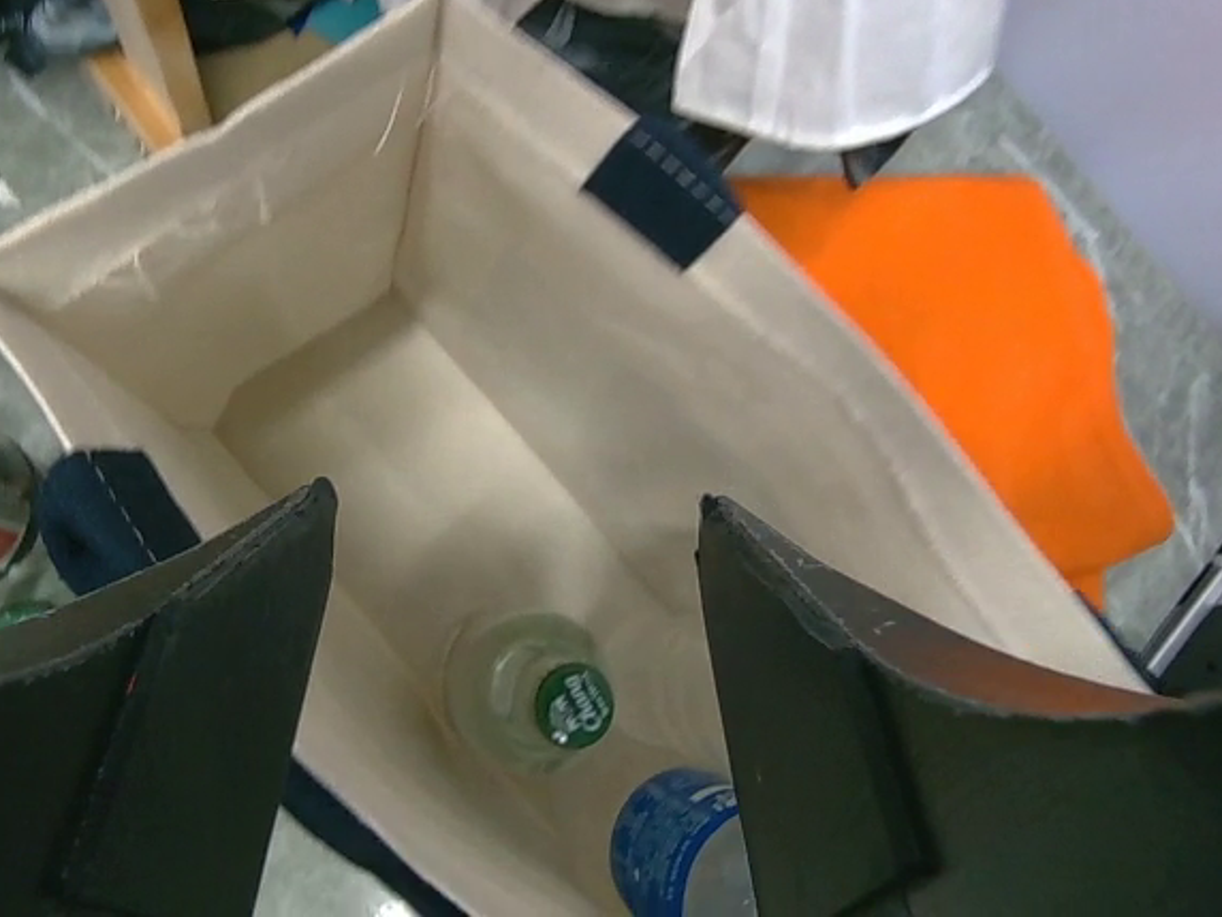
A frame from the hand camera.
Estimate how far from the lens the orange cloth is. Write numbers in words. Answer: fifty-two centimetres
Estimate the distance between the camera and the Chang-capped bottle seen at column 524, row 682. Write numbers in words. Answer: twenty-eight centimetres
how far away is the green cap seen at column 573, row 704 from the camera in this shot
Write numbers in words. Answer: twenty-seven centimetres
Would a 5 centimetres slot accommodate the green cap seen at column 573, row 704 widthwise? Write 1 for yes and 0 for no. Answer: 1
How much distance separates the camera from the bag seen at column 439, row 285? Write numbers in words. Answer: forty centimetres
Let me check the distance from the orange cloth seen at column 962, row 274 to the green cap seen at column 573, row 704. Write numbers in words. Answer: forty centimetres
